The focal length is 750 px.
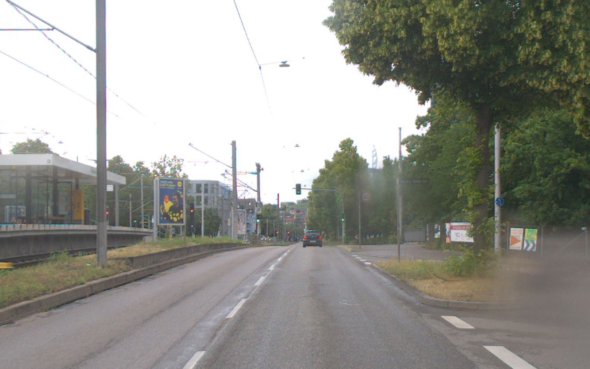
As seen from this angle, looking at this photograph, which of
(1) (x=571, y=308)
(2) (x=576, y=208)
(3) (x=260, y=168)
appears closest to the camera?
(1) (x=571, y=308)

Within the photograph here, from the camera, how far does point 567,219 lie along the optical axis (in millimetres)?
34206

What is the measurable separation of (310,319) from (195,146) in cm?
4556

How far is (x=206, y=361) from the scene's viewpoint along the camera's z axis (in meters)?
7.87

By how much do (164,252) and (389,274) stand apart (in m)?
8.39

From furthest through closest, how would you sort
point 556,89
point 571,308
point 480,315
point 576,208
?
point 576,208
point 556,89
point 571,308
point 480,315

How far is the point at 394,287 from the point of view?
16782 millimetres

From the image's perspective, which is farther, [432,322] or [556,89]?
[556,89]

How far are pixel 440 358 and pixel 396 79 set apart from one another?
8.72 meters

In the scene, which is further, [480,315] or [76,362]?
[480,315]

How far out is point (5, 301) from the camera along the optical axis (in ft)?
39.0

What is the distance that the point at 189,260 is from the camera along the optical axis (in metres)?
28.0

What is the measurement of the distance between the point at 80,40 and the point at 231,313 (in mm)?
10766

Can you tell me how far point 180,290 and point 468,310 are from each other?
670 cm

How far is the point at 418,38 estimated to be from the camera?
15.5 meters

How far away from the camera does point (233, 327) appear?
10.4 metres

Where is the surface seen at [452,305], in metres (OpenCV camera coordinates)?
(2.74, 2.02, 12.96)

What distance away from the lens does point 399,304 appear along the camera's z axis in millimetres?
13275

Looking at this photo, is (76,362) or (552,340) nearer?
(76,362)

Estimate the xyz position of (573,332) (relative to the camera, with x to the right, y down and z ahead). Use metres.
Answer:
(3.79, 1.92, 10.04)

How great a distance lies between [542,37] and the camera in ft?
46.7

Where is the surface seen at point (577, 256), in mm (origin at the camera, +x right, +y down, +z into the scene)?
(13017, 3126, 34047)

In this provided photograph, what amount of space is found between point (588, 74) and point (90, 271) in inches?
456
